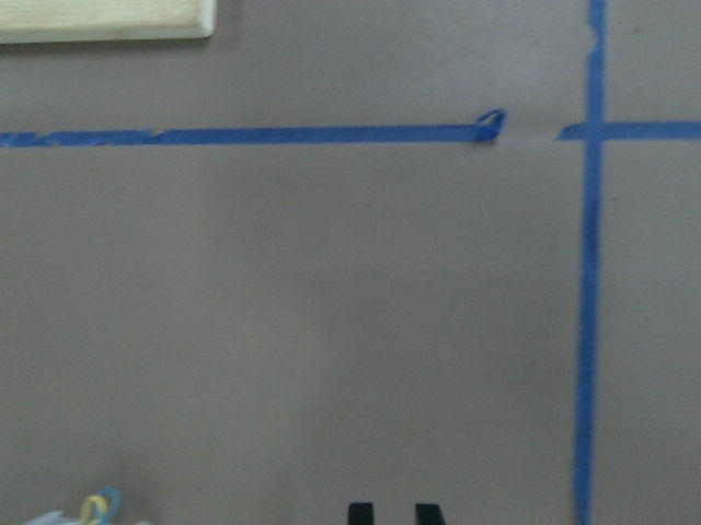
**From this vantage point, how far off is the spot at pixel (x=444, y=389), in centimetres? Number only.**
28.6

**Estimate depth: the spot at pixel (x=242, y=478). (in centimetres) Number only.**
29.7

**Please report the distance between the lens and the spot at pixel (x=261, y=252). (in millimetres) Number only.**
305

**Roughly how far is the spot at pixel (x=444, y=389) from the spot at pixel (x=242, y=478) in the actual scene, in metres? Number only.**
0.129

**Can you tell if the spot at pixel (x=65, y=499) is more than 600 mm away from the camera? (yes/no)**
No

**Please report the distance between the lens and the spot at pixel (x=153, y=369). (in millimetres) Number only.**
309

